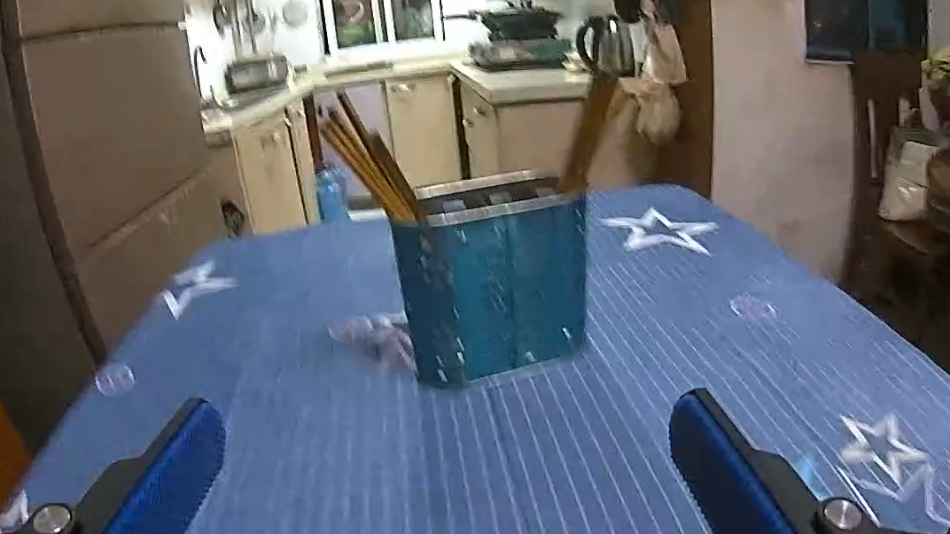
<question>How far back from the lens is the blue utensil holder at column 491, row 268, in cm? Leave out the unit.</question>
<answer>38.5</answer>
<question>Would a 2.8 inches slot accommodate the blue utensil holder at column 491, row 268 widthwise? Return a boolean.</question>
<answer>false</answer>
